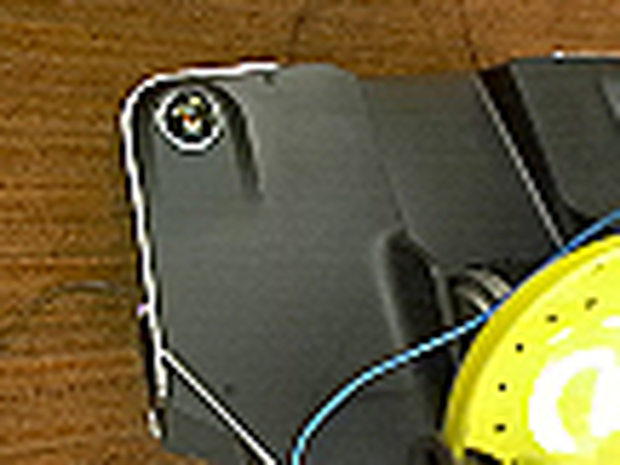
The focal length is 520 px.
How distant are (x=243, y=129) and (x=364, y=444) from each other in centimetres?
28.8

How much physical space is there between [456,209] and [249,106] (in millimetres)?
230

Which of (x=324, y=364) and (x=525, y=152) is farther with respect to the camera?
(x=525, y=152)

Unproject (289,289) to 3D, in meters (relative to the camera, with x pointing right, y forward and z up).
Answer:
(-0.016, 0.434, -0.048)

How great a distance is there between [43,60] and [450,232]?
0.500 meters

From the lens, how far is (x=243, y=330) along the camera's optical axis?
0.416 m

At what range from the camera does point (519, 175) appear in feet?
1.847

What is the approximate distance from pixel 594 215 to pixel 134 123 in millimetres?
460

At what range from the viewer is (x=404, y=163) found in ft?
1.778

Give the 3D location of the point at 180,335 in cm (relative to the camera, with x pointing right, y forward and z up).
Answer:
(-9.8, 40.8, -7.9)

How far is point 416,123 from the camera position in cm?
56.8

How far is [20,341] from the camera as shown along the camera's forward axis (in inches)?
21.91

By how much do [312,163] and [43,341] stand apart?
32.8cm

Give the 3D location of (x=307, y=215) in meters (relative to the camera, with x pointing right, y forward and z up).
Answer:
(-0.002, 0.461, 0.015)

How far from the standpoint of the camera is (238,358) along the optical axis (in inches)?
16.01

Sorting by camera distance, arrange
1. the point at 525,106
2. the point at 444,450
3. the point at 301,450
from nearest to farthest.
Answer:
1. the point at 444,450
2. the point at 301,450
3. the point at 525,106

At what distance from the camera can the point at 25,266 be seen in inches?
22.01

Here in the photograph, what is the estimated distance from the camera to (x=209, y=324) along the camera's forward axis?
41.4 centimetres

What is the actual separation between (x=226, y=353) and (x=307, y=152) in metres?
0.194

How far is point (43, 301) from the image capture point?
550 millimetres

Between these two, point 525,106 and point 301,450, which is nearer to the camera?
point 301,450

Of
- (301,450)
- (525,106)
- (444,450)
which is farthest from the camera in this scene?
(525,106)
